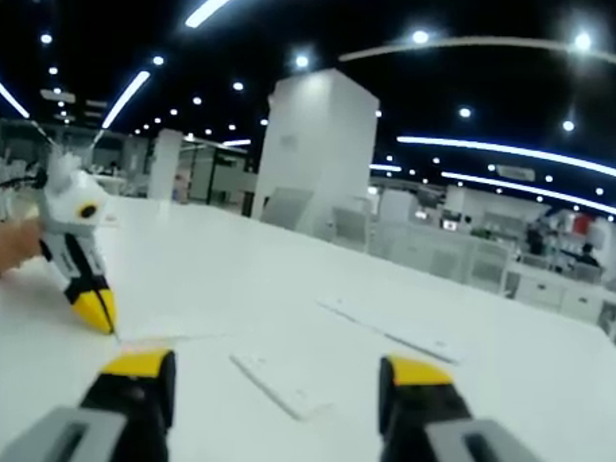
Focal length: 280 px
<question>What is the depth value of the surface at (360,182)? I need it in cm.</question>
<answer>360.7</answer>
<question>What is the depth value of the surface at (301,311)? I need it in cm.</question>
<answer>43.9</answer>
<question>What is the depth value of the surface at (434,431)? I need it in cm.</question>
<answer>5.8</answer>
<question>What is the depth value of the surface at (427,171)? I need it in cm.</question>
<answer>535.0</answer>
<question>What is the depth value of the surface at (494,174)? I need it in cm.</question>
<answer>494.3</answer>
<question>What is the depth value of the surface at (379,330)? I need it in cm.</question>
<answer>41.3</answer>
